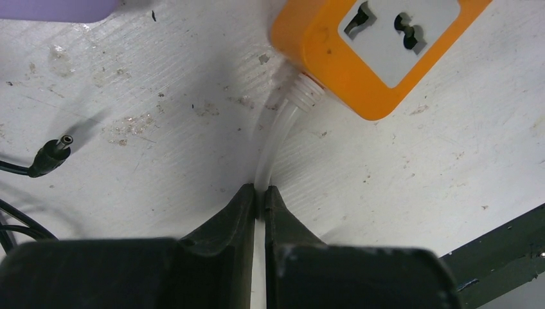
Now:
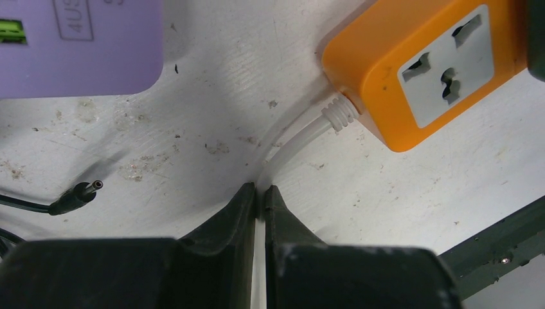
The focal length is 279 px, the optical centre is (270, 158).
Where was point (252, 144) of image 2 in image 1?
[244, 106]
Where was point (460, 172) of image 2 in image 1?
[487, 147]
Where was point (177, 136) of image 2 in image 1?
[161, 95]
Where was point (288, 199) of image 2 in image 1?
[288, 172]
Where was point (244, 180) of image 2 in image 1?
[238, 148]
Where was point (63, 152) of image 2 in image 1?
[42, 110]
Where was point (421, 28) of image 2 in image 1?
out of view
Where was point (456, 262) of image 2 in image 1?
[486, 253]
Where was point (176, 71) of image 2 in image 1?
[154, 18]
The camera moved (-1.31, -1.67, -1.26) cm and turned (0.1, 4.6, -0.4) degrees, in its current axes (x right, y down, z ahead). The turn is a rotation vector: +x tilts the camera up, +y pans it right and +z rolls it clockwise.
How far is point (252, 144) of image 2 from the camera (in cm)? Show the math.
In image 1: (244, 106)
Lens distortion: small
Without the rotation = (244, 106) rotated by (-0.1, -4.6, 0.4) degrees = (222, 106)
Parallax in y = 106 - 144 = -38 px
Pixels from centre = 106 - 158 = -52 px
Depth = (focal length * move down - pixels from centre * move ahead) / parallax = (279 * (-1.67) - (-52) * (-1.26)) / (-38) = (-465.93 - 65.52) / (-38) = -531.45 / (-38) = 14.0 cm
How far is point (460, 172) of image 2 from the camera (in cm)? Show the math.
In image 1: (487, 147)
Lens distortion: small
Without the rotation = (487, 147) rotated by (-0.1, -4.6, 0.4) degrees = (453, 149)
Parallax in y = 149 - 172 = -23 px
Pixels from centre = 149 - 158 = -9 px
Depth = (focal length * move down - pixels from centre * move ahead) / parallax = (279 * (-1.67) - (-9) * (-1.26)) / (-23) = (-465.93 - 11.34) / (-23) = -477.27 / (-23) = 20.8 cm
